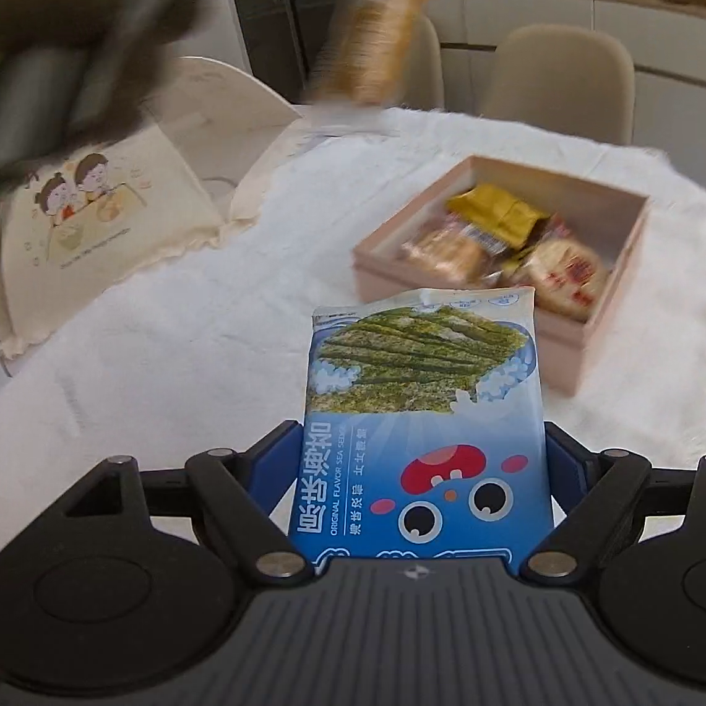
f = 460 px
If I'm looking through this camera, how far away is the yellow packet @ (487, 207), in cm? The camera is 41.6 cm from the yellow packet @ (487, 207).
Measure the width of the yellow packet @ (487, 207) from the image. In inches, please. Approximately 2.9 in.
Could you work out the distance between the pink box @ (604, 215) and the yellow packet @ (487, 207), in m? Close to 0.117 m.
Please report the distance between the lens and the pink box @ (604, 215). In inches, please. I'd say 16.4 in.
